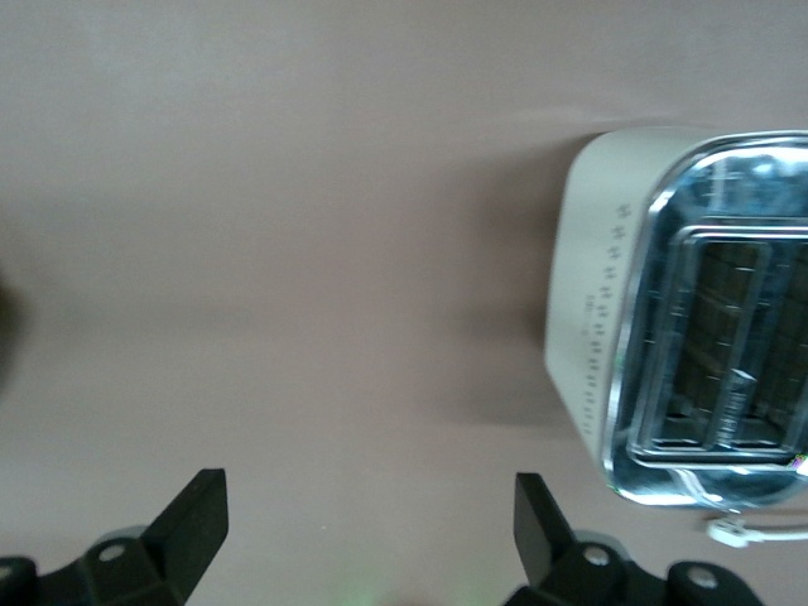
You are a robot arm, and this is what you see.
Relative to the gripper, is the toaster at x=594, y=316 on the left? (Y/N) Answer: N
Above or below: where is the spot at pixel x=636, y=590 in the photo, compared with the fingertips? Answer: below
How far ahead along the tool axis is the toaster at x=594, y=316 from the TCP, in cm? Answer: ~17.9 cm
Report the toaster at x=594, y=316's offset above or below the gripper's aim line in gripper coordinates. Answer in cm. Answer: up: 3.1 cm
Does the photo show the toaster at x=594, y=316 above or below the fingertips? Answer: above
